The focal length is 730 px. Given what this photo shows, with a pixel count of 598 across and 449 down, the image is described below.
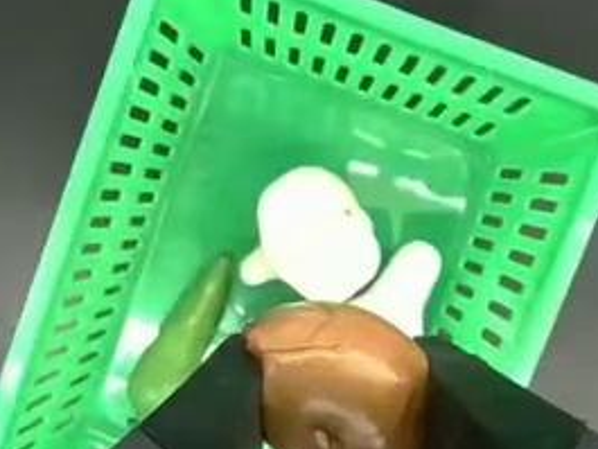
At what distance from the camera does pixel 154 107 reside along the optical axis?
187mm

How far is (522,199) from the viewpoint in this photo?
198 mm

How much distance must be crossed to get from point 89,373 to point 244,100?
9.2 cm

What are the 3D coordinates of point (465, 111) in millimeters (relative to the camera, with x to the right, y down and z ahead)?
(44, -30, 199)

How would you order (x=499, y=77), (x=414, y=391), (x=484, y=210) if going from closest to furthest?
(x=414, y=391) → (x=499, y=77) → (x=484, y=210)

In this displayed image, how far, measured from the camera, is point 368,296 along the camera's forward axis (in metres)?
0.200

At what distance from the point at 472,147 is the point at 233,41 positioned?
7.6 centimetres

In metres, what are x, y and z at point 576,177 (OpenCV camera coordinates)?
(0.065, -0.011, 0.174)

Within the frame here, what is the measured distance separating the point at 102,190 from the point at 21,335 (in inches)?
1.53

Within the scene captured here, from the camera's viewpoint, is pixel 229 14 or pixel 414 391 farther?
pixel 229 14

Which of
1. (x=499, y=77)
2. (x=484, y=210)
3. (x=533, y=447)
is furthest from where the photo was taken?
(x=484, y=210)

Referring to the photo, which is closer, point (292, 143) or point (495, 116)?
point (495, 116)

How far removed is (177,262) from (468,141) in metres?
0.094

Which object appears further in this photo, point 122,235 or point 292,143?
point 292,143

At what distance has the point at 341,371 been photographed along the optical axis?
8.8 cm

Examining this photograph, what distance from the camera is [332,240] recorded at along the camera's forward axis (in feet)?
0.641

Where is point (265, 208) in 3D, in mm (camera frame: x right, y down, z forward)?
(-9, -4, 199)

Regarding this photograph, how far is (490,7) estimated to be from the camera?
0.224m

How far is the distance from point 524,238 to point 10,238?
151 millimetres

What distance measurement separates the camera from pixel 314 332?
0.092 meters

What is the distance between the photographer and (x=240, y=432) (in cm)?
7.7

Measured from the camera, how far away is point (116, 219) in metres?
0.189

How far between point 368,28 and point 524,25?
0.076 m
